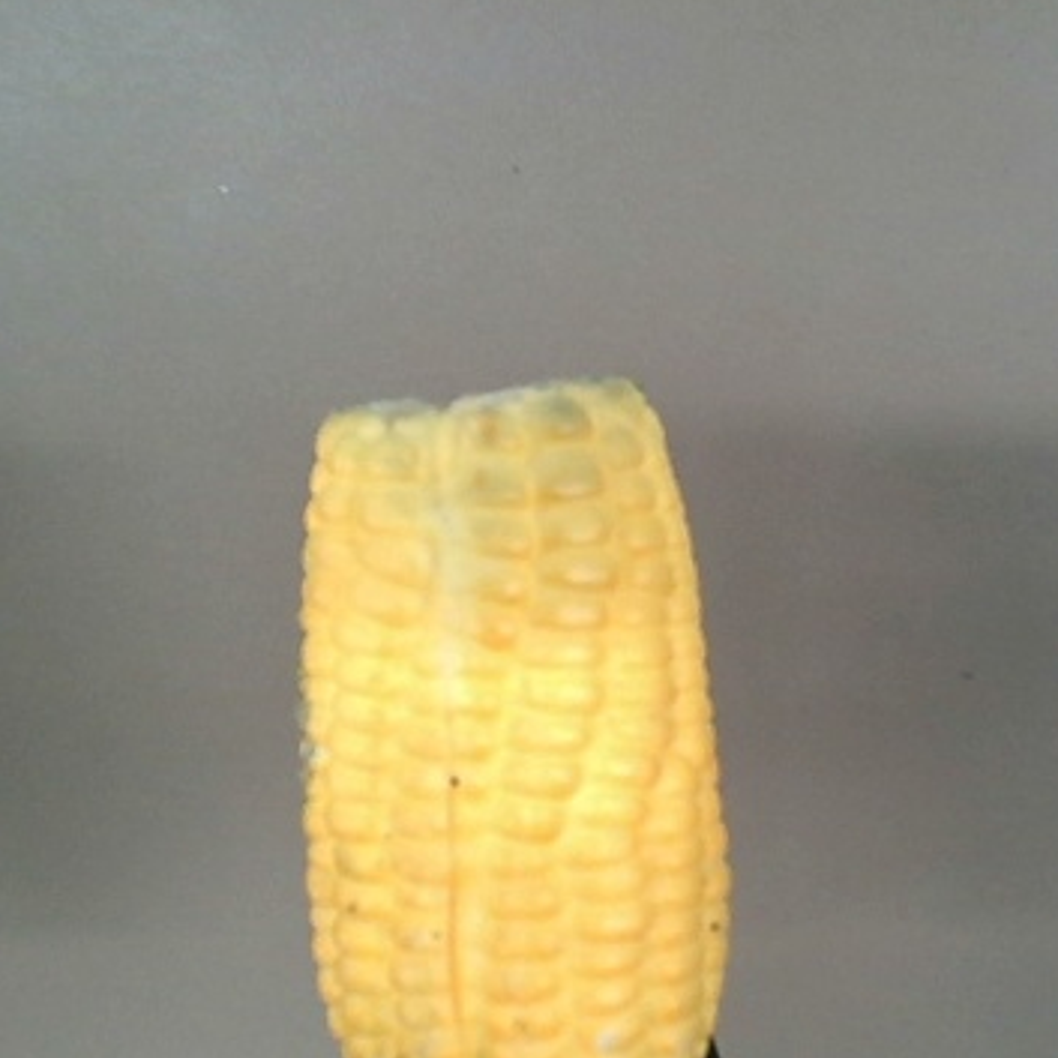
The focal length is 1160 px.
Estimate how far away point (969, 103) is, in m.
0.34
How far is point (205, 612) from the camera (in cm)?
38.3
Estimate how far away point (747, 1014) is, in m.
0.44
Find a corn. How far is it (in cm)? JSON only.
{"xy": [517, 840], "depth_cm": 11.0}
